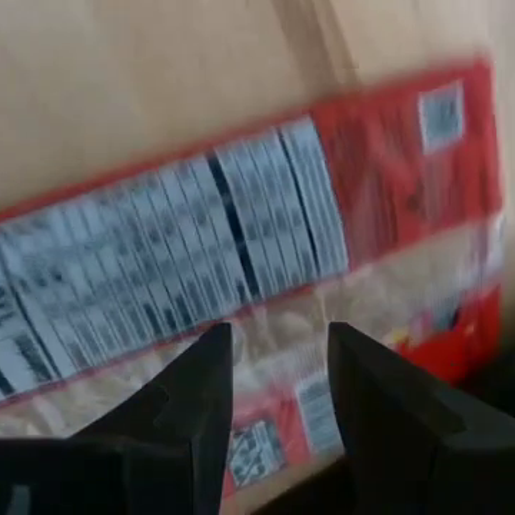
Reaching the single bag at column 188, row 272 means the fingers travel 0.025 meters to the left, 0.011 meters up and 0.014 meters forward.
